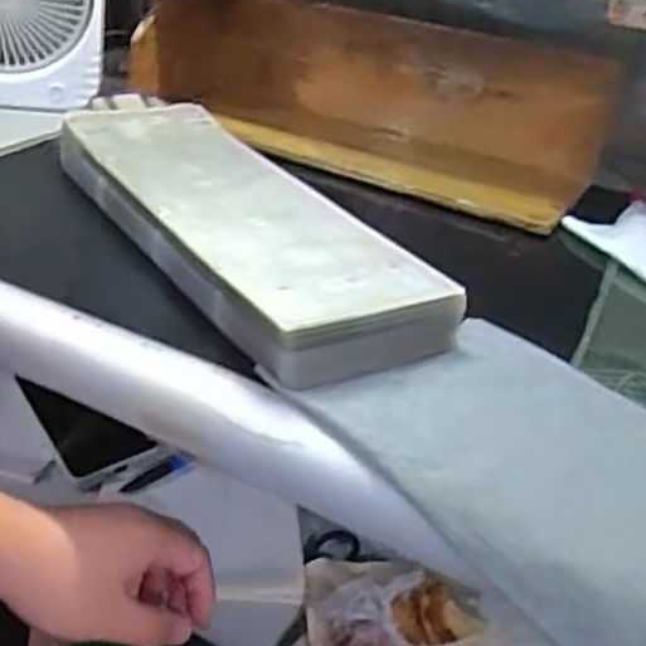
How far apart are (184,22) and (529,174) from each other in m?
0.41

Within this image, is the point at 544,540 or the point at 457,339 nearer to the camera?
the point at 544,540

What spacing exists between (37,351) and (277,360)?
0.483 ft

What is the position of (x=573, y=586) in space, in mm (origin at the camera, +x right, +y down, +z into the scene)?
(100, 105, 356)

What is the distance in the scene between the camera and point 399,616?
1.829 ft

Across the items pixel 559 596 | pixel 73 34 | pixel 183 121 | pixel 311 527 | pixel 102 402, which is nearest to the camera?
pixel 559 596

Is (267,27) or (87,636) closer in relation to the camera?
(87,636)

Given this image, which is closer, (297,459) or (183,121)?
(297,459)

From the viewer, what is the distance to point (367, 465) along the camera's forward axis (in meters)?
0.40

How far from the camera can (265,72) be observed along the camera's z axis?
36.98 inches

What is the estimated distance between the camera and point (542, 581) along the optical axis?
1.175 feet

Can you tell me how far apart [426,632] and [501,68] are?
53.2cm

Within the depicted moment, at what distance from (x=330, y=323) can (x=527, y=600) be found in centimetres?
15.8

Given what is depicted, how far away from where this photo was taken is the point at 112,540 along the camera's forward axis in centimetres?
45.1

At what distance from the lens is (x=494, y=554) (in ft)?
1.20

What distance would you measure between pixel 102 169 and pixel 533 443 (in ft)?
1.20

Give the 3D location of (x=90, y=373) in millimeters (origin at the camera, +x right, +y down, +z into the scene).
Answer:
(-131, 28, 457)

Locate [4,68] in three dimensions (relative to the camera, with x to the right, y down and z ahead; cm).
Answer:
(-33.2, -26.5, 81.4)

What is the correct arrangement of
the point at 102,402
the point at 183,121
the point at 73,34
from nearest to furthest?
the point at 102,402 < the point at 183,121 < the point at 73,34

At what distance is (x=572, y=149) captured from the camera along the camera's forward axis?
0.79 m

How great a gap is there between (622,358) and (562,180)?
0.32m

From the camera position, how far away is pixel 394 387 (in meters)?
0.45

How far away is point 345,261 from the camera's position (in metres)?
0.50
